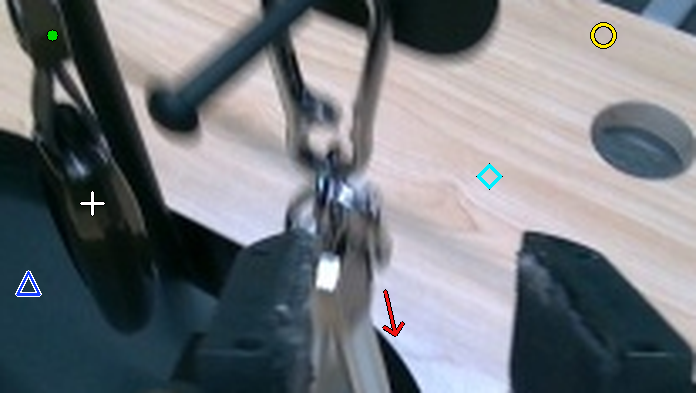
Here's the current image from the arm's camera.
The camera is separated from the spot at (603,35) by 397 mm.
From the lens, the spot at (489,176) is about 337 mm away.
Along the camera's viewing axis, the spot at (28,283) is 300 mm out.
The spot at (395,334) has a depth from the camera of 289 mm.
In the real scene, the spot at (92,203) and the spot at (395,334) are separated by 161 mm, point to point.
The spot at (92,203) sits 156 mm from the camera.
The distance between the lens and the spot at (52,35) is 145 mm.
